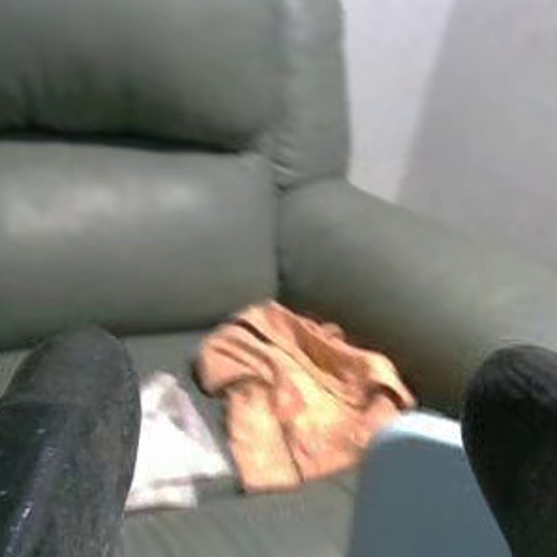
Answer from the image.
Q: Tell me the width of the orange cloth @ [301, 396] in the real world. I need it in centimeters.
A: 20.0 centimeters wide.
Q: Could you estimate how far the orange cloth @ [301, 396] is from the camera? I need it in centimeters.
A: I'd estimate 86.5 centimeters.
